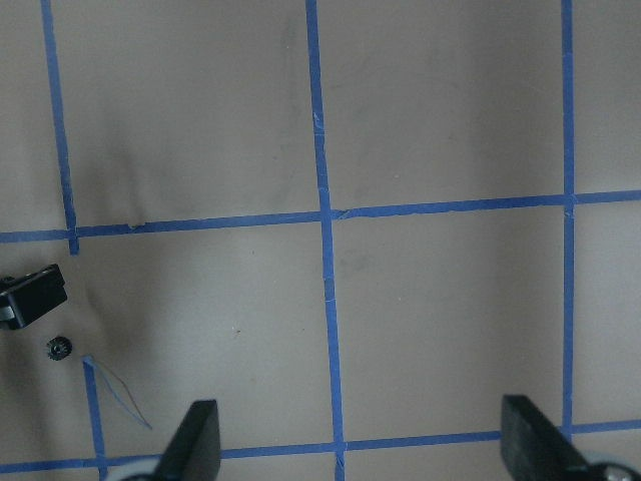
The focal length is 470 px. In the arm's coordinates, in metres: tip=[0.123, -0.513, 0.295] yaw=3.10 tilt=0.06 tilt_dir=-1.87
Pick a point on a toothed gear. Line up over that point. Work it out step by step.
Toothed gear: pixel (58, 348)
Where the gripper would land: (331, 281)
Error right in the image ~ -0.269 m
Error up in the image ~ -0.058 m
Image right, in the arm's axes = (cos(yaw), sin(yaw)) = (cos(3.10), sin(3.10)) = (-0.999, 0.042)
Image up, in the arm's axes = (-sin(yaw), cos(yaw)) = (-0.042, -0.999)
Move = error right * image right + error up * image up = -0.269 * (-0.999, 0.042) + (-0.058) * (-0.042, -0.999) = (0.271, 0.047) m
Goal = tip + move = (0.123, -0.513) + (0.271, 0.047) = (0.394, -0.466) m
Distance to move = sqrt(0.271**2 + 0.047**2) = 0.275 m
Lined up to begin with (within 0.02 m)? 0.275 >= 0.02, so no
